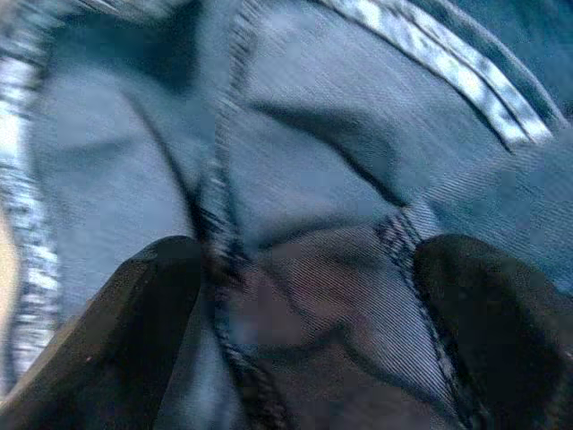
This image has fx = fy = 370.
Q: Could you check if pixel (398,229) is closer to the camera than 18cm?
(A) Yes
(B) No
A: (A) Yes
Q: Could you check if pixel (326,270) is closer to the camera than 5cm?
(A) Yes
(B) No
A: (B) No
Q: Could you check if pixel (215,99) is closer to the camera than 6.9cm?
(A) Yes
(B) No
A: (B) No
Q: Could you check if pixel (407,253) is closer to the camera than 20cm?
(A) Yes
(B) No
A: (A) Yes
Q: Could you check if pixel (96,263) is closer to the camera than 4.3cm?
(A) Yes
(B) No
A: (B) No
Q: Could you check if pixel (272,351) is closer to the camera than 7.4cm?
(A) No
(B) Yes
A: (A) No
